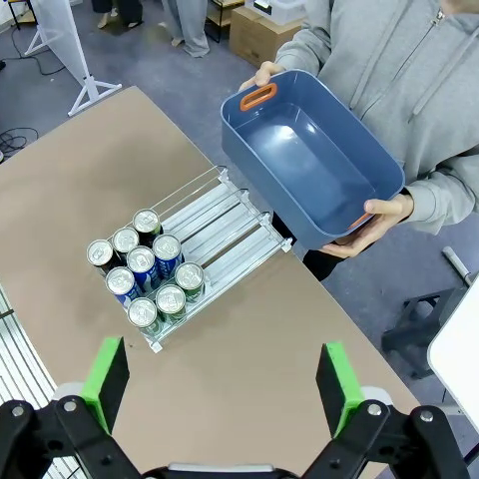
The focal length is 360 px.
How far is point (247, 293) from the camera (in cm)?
76.4
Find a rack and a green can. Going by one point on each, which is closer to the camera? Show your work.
Rack: pixel (225, 235), depth ≈ 80.9 cm
Green can: pixel (170, 298), depth ≈ 61.1 cm
Depths: 61.1 < 80.9
Answer: green can
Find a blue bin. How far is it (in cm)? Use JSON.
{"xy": [311, 159], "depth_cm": 61.7}
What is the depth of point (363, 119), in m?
0.580
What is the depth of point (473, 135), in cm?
45.0
